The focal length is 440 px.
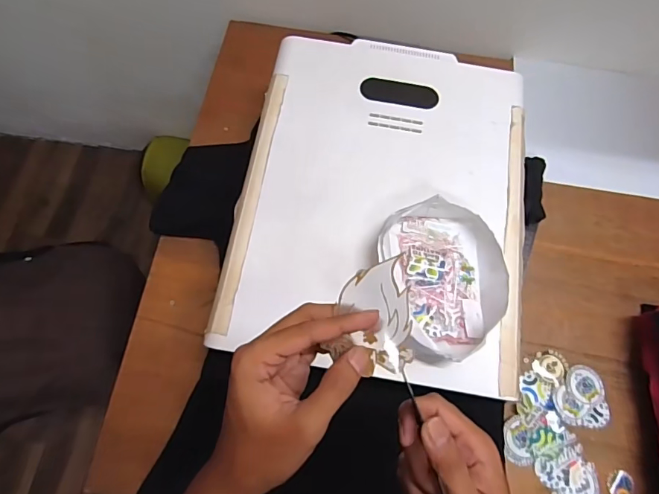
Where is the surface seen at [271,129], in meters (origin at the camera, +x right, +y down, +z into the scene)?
(-0.087, -0.178, 0.655)

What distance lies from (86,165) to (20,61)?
0.419 m

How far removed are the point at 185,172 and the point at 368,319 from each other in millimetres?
638

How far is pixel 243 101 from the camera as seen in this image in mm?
844

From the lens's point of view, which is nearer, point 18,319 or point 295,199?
point 295,199

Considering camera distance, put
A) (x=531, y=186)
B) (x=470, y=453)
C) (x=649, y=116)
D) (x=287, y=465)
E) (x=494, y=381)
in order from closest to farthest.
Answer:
1. (x=287, y=465)
2. (x=470, y=453)
3. (x=494, y=381)
4. (x=531, y=186)
5. (x=649, y=116)

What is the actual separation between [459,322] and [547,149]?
64.9cm

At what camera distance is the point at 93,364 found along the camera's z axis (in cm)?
96.2

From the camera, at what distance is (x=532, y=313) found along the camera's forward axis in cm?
75.7

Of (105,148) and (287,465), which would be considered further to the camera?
(105,148)

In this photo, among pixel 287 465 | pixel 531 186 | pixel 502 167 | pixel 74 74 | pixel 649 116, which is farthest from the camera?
pixel 74 74

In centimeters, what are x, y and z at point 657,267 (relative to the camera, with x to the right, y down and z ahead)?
(59.0, 3.6, 79.4)

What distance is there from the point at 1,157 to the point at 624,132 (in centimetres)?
206.8

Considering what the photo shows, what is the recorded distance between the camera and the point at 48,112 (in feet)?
5.580

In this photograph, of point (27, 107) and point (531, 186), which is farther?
point (27, 107)

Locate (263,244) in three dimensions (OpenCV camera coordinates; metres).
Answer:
(-0.089, -0.004, 0.599)

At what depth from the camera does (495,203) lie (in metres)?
0.621

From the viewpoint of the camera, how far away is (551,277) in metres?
0.779

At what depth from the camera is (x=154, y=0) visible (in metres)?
1.565

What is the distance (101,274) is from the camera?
972mm

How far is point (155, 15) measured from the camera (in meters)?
1.594

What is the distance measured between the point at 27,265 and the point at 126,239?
2.052 feet

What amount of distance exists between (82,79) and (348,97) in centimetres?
138.5
